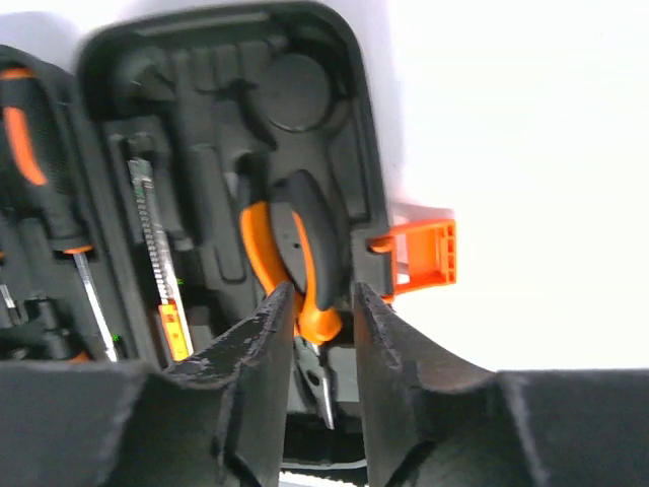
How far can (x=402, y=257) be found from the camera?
0.712 feet

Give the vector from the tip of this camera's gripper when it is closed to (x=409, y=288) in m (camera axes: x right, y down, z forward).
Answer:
(0.045, 0.007, 0.062)

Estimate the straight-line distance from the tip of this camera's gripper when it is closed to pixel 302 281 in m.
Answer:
0.06

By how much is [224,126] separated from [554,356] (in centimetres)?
22.1

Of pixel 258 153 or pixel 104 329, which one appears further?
pixel 104 329

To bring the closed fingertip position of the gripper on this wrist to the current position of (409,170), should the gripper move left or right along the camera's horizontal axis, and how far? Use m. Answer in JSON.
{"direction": "right", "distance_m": 0.044}

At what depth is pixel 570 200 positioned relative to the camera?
199 mm

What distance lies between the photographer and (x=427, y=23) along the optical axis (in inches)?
7.26

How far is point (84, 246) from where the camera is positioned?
0.22 metres

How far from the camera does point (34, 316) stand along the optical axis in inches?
10.22

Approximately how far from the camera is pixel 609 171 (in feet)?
0.63

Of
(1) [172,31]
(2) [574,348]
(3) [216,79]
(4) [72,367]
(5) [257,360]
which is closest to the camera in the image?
(4) [72,367]

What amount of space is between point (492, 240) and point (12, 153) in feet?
0.89

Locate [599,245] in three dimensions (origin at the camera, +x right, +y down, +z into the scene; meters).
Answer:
(0.141, 0.001, 0.203)

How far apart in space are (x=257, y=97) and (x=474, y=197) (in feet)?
0.40

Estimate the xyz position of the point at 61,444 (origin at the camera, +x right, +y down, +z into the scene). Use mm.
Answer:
(-21, 16, 31)

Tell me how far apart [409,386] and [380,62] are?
17.6 centimetres

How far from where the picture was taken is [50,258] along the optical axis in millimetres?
232

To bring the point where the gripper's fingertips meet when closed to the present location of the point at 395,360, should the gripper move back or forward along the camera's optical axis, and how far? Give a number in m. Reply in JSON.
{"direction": "back", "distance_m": 0.072}

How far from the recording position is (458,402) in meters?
0.04

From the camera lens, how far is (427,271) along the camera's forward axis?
0.22 metres

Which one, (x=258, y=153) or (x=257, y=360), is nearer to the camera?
(x=257, y=360)

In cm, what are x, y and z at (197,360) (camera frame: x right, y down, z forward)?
(-2.6, 2.3, 7.8)

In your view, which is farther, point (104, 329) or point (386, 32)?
point (104, 329)

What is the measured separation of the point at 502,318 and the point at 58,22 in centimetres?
29.4

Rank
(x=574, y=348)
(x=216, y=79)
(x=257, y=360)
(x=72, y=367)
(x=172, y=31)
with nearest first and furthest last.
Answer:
(x=72, y=367), (x=257, y=360), (x=172, y=31), (x=216, y=79), (x=574, y=348)

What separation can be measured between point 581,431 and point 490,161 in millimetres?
187
